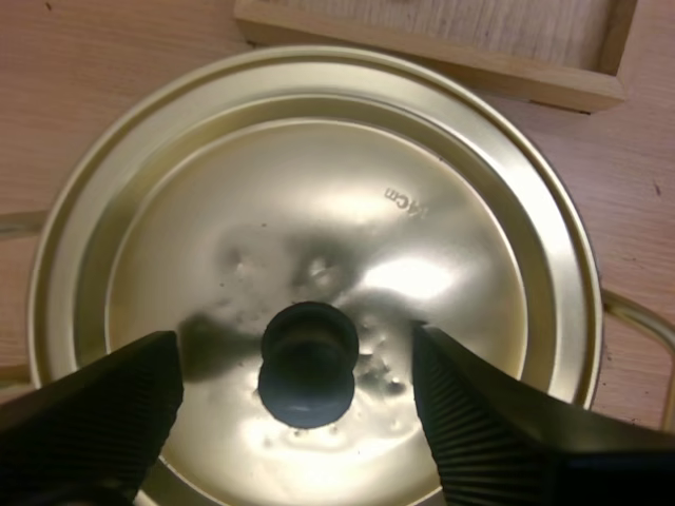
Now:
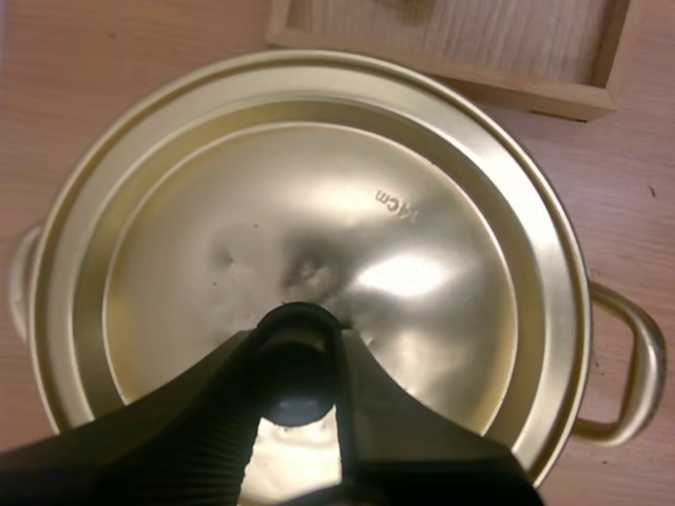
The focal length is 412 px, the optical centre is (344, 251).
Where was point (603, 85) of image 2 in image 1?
[614, 73]
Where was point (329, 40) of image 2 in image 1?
[308, 16]
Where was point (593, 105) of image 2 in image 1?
[602, 95]
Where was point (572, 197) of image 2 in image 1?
[574, 196]
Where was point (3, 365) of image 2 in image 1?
out of view
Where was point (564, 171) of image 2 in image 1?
[566, 167]
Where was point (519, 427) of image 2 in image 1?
hidden
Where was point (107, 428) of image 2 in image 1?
on the gripper
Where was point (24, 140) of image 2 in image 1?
out of view
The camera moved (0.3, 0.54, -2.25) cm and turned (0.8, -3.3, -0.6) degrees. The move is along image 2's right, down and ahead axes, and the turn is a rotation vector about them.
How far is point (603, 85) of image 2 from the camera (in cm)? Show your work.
In image 1: (614, 73)
Lens distortion: small
With the camera's turn undone = (614, 73) rotated by (-0.8, 3.3, 0.6) degrees = (649, 76)
Parallax in x = 649 - 603 = 46 px
Pixels from centre = 649 - 344 = 305 px
Depth = (focal length * move right - pixels from centre * move ahead) / parallax = (412 * 0.3 - 305 * (-2.25)) / 46 = (123.6 - (-686.25)) / 46 = 809.85 / 46 = 17.6 cm
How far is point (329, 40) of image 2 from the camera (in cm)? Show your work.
In image 1: (308, 16)
Lens distortion: small
With the camera's turn undone = (308, 16) rotated by (-0.8, 3.3, 0.6) degrees = (334, 24)
Parallax in y = 24 - 40 = -16 px
Pixels from centre = 24 - 251 = -227 px
Depth = (focal length * move down - pixels from centre * move ahead) / parallax = (412 * 0.54 - (-227) * (-2.25)) / (-16) = (222.48 - 510.75) / (-16) = -288.27 / (-16) = 18.0 cm
